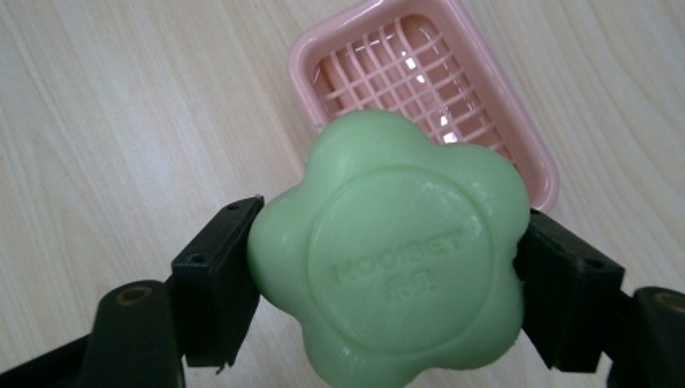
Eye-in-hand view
The range from the camera to point [37, 338] is 0.177 metres.
Seen from the camera, point [49, 141] lies at a depth of 0.183 metres.
From point [349, 149] to point [634, 330] it is 0.060 metres.
The depth of point [522, 81] is 0.186 metres.
